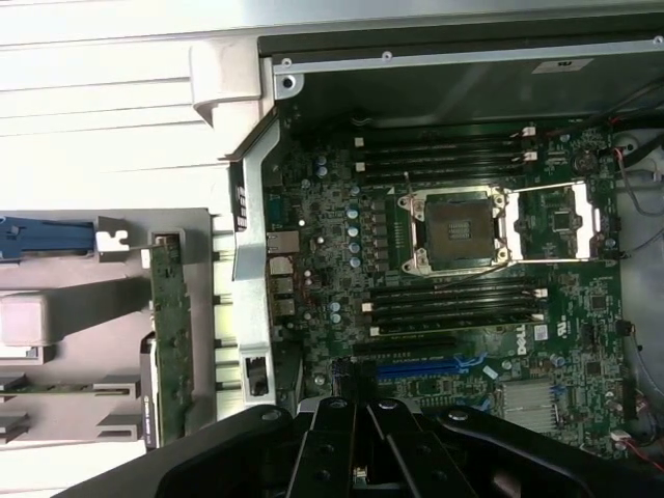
What's the depth of the surface at (200, 397) in this frame (cm)? A rough figure will do.
36
What's the camera depth reading for the surface at (185, 220) (cm)? A rough figure will do.
36
The surface at (507, 122) vs the surface at (268, 306), which is nearer the lens?
surface at (268, 306)
The surface at (313, 327) — depth (cm)? A rough figure will do.
35
the surface at (261, 32) further than 20 cm from cam
yes
